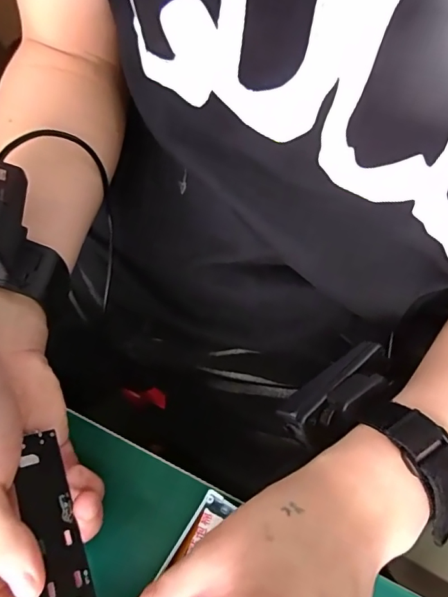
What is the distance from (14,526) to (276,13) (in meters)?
0.26

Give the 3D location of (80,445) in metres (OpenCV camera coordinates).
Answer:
(-0.079, 0.081, 0.252)

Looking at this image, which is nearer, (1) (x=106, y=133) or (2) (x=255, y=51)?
(2) (x=255, y=51)

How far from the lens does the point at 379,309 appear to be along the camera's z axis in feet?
0.98

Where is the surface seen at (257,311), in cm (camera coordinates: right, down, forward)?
(2.4, 1.0, 33.9)

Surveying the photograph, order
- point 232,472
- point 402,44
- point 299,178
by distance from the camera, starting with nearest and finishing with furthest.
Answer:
point 402,44 < point 299,178 < point 232,472

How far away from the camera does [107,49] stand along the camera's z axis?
326 mm

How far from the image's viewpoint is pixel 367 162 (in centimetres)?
27.9

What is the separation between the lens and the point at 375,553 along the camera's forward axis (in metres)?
0.20

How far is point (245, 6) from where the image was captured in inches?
9.01

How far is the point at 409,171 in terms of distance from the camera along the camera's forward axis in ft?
0.88

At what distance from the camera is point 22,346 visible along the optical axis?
0.759 feet

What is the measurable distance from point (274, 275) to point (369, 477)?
0.16 meters

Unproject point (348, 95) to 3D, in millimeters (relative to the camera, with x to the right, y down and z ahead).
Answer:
(67, -108, 254)

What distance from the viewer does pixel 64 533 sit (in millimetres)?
209

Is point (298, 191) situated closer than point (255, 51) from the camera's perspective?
No

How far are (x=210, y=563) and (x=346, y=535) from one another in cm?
5.9

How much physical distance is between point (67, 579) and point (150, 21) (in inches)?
10.97

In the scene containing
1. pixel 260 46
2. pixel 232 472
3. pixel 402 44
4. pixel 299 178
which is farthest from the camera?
pixel 232 472

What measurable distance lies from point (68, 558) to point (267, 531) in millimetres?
92

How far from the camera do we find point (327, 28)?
0.23m

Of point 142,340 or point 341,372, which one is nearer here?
point 341,372

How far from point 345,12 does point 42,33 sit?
0.658 ft
